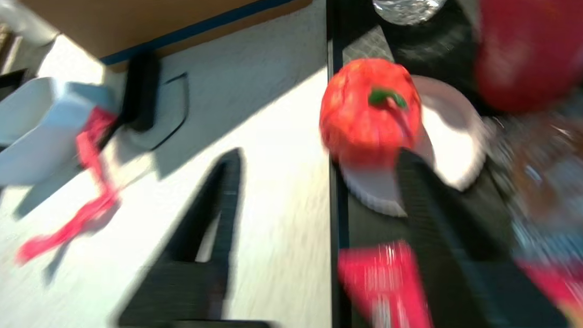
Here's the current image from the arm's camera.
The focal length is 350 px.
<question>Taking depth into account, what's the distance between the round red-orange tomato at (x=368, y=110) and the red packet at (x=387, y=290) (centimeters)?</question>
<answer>about 12.6 cm</answer>
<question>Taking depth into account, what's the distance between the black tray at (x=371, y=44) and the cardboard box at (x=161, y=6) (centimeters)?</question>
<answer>about 22.7 cm</answer>
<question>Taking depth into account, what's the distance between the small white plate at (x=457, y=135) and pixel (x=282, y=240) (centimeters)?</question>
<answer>about 16.7 cm</answer>
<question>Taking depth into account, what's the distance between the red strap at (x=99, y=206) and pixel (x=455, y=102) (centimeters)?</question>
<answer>about 36.4 cm</answer>
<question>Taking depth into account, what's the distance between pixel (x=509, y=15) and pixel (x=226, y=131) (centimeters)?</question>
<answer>about 26.1 cm</answer>
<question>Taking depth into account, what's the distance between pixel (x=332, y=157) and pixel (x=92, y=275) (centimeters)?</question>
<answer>about 27.2 cm</answer>
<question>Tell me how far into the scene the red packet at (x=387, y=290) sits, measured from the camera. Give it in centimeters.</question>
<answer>about 22.4 cm</answer>
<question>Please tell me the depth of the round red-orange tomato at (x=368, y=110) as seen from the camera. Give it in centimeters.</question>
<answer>about 25.6 cm</answer>
